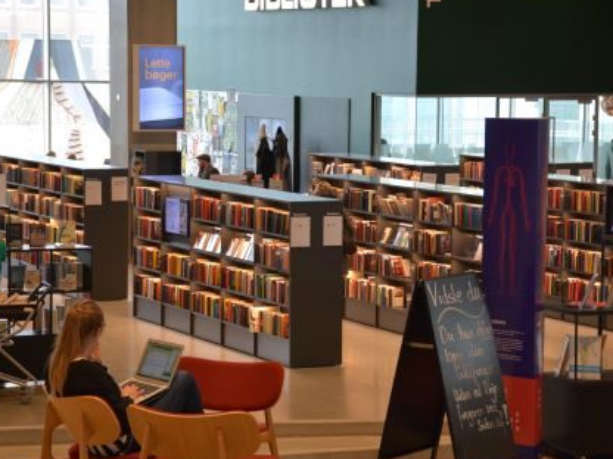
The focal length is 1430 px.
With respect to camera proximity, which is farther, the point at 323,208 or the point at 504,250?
the point at 323,208

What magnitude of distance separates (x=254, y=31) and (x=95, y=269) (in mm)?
8854

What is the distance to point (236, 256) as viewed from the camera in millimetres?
13118

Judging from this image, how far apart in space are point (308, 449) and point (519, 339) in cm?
158

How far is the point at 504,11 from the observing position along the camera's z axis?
20.0m

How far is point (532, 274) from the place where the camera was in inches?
350

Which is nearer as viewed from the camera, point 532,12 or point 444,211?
point 444,211

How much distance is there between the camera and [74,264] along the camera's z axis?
11696 millimetres

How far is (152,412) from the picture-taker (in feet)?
21.8

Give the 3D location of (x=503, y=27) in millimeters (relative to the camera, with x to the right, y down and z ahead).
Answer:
(2741, -2823, 19979)

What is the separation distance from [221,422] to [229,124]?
18.4 metres

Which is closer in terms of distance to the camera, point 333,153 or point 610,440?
point 610,440

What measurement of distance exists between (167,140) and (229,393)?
36.9 ft

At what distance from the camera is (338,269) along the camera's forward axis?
12290 millimetres

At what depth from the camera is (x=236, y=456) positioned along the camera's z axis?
6.63 m

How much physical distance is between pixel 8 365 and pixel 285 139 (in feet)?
37.1

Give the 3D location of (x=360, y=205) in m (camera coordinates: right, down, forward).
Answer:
(0.57, -0.26, 15.30)

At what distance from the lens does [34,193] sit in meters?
17.9

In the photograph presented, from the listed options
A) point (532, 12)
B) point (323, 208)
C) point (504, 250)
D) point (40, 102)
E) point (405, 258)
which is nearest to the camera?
point (504, 250)

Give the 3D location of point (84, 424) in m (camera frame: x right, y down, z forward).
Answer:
(-1.07, 0.94, 6.92)

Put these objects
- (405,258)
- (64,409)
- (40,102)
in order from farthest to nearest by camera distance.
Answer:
(40,102) > (405,258) > (64,409)

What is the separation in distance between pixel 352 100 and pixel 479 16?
2.45 meters

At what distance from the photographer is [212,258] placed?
1372cm
